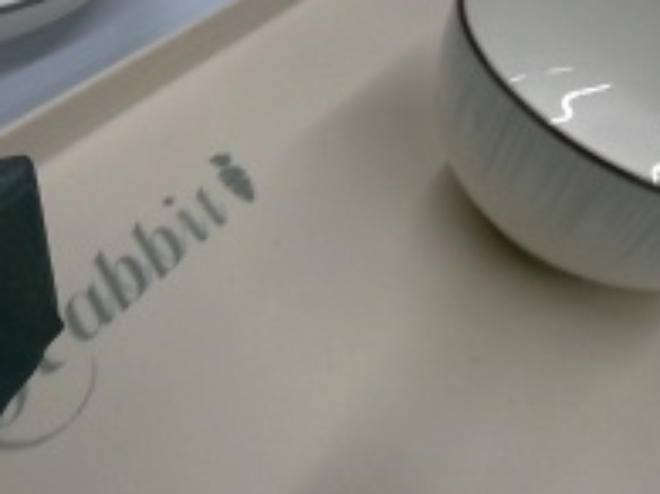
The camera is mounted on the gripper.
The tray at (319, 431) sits 7 in from the camera.
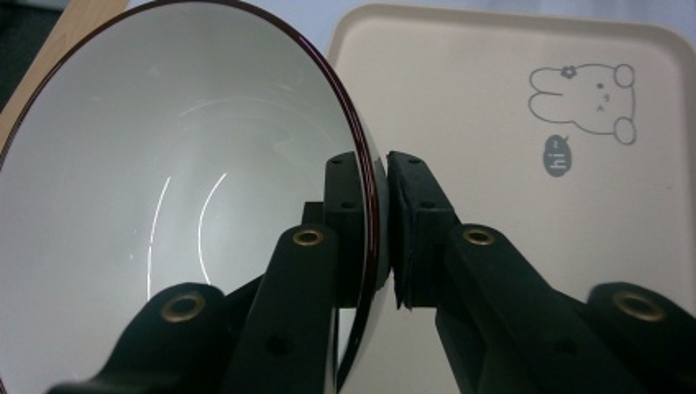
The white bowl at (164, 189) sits 6 in from the camera.
